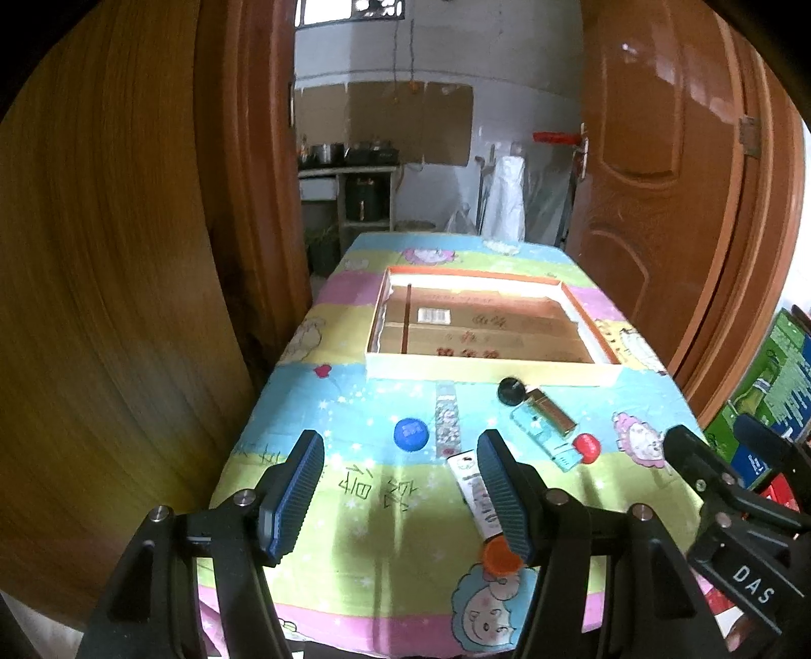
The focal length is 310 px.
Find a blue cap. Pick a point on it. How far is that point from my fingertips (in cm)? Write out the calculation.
Where the fingertips would meet: at (401, 435), depth ~ 13.1 cm
Blue cap: at (409, 431), depth ~ 26.0 cm
Forward = object depth - fingertip depth = 26.0 - 13.1 = 12.9 cm
Right of the fingertips ~ 0.7 cm
Down from the fingertips ~ 3.0 cm
Straight-line distance = sqrt(forward**2 + right**2 + down**2) = sqrt(12.9**2 + 0.7**2 + 3.0**2) = 13.3 cm
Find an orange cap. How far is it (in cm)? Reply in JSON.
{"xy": [500, 561], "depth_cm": 17.5}
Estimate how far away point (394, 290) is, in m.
0.479
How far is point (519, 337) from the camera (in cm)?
38.3
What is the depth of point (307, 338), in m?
0.375
